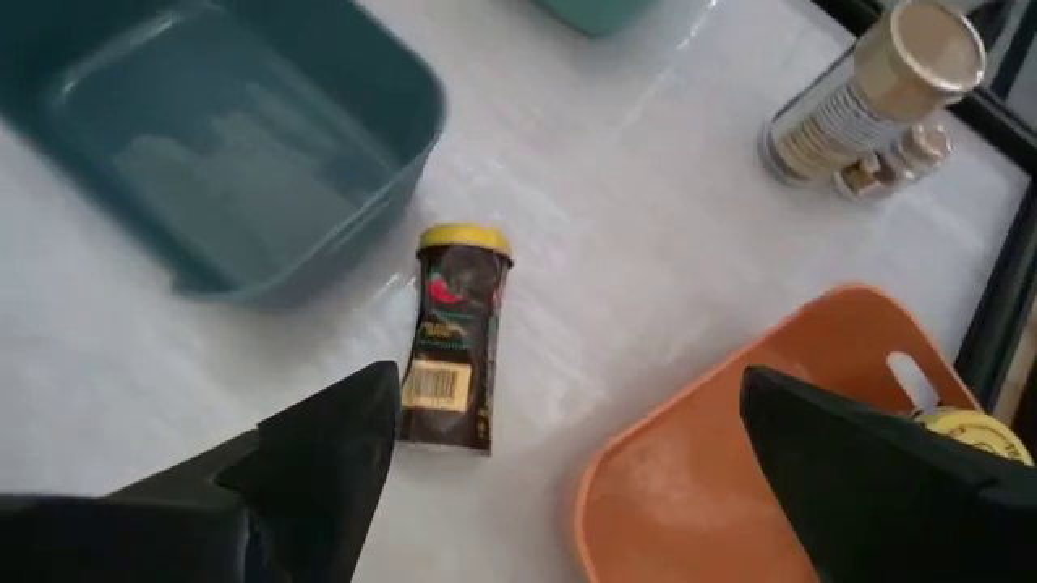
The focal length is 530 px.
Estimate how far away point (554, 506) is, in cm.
27.5
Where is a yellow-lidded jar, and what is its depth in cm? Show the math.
Position in the image: (454, 337)
Opposite edges: (442, 445), (469, 223)
Size in pixels = sqrt((469 - 442)^2 + (445 - 223)^2) = 224 px
Physical size: about 10.4 cm
Distance from the camera = focal length * physical size / size in pixels = 530 * 10.4 / 224 = 24.6 cm
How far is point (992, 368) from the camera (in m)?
0.344
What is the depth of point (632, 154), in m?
0.343
